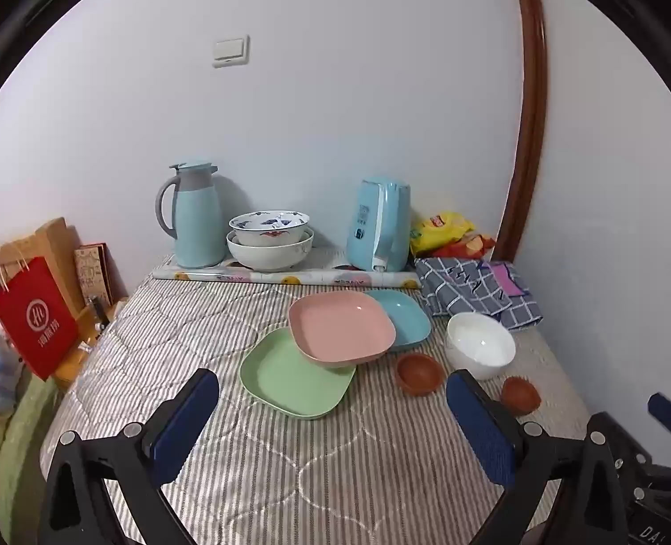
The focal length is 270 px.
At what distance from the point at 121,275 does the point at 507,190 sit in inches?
49.62

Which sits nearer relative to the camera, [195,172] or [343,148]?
[195,172]

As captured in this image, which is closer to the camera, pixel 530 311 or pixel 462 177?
pixel 530 311

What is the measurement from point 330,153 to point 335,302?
385 millimetres

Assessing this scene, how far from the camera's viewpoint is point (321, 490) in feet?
0.722

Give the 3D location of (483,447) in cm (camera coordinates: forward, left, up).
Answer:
(6.8, -5.1, -5.8)

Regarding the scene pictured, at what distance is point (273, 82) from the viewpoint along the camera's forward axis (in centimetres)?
51.7

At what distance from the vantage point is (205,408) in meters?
0.081

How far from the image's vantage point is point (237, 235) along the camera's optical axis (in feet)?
1.780

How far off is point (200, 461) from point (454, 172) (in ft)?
2.637

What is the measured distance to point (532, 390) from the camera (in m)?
0.310

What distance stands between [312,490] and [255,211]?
62.1 centimetres

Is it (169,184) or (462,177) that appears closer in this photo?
(169,184)

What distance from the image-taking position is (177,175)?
49.6cm

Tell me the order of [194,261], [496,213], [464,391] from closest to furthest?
[464,391] → [194,261] → [496,213]

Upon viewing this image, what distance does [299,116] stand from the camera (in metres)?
0.567

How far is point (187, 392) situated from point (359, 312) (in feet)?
1.168

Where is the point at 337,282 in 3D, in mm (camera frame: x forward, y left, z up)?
(549, -3, -20)

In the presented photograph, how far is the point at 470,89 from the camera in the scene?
1.756 ft

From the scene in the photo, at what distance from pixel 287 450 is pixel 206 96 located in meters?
0.732

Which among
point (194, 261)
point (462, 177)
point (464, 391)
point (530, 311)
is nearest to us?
point (464, 391)

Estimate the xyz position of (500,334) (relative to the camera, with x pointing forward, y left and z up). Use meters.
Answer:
(0.385, -0.275, -0.098)

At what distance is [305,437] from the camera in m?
0.278
